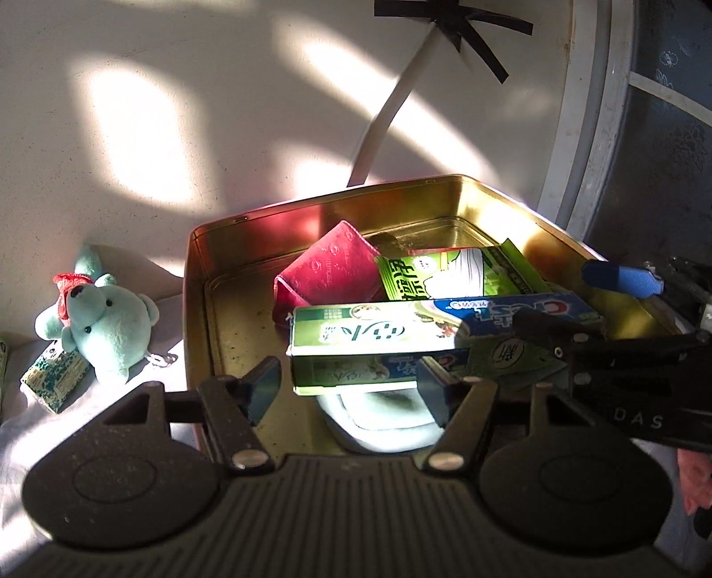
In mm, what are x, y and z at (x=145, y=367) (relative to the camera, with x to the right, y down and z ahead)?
(-163, 66, 228)

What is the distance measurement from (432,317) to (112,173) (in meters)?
0.265

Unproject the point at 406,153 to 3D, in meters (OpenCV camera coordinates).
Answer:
(0.064, -0.141, 0.329)

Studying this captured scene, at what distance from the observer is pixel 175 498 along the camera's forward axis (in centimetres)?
4.6

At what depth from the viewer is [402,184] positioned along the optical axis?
33.2 cm

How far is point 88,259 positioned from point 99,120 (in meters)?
0.119

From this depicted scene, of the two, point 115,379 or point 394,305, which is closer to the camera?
point 394,305

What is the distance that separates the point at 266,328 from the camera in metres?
0.263

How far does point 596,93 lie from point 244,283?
547 millimetres

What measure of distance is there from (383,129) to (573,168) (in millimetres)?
341

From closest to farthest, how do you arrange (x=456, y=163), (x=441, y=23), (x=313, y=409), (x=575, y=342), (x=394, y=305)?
(x=575, y=342)
(x=394, y=305)
(x=313, y=409)
(x=441, y=23)
(x=456, y=163)

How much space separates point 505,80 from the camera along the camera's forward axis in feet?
1.026

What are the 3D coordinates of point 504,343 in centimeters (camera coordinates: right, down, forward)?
(8.3, 3.0, 15.8)

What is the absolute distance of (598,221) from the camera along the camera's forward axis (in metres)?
0.438

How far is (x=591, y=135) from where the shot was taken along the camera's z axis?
37.4 cm

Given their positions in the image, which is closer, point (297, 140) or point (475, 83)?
point (297, 140)

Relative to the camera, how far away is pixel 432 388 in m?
0.112

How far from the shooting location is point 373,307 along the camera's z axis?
175 millimetres

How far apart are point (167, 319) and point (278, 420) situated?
150mm

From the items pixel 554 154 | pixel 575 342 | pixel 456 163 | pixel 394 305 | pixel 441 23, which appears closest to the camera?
pixel 575 342

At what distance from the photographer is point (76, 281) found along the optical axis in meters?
0.210

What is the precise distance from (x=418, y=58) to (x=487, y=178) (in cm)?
20.0

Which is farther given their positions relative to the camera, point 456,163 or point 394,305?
point 456,163
